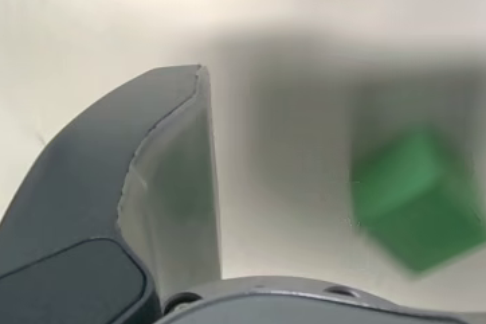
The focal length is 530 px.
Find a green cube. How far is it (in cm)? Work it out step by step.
Location: (416, 202)
Endpoints: (386, 144), (445, 261)
Apparent span = sqrt((445 - 386)^2 + (261 - 144)^2) = 131 px
Actual span: about 5.4 cm
Depth = focal length * actual span / apparent span = 530 * 5.4 / 131 = 21.8 cm
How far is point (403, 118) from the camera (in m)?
0.226
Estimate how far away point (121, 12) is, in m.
0.222
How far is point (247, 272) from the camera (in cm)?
29.7
